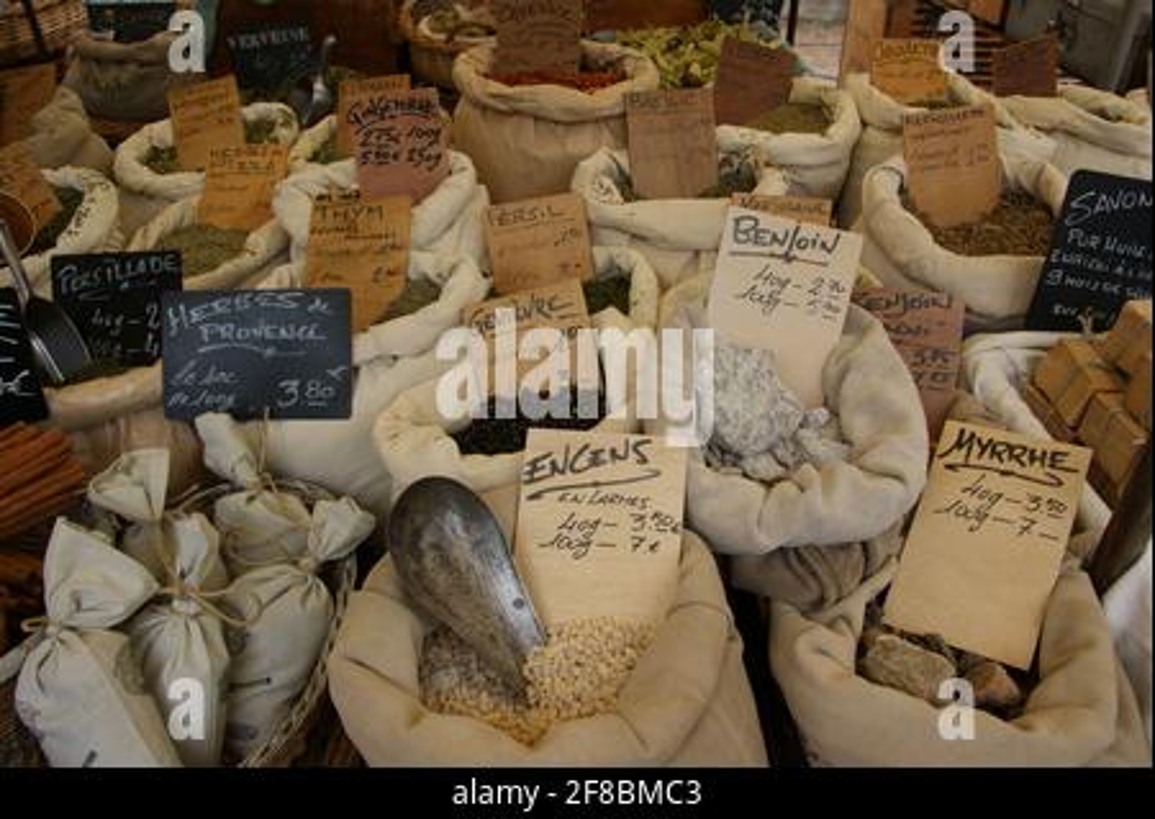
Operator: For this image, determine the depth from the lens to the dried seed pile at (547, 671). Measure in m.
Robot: About 1.038 metres
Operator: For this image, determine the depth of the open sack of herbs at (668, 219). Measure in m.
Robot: About 1.458 metres
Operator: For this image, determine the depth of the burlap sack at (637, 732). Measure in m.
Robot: About 0.933 metres
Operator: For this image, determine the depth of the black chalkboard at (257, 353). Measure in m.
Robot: About 1.235 metres
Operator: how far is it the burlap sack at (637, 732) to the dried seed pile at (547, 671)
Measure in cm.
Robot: About 12.9 centimetres
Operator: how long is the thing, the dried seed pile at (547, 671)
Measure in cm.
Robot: About 19.4 centimetres
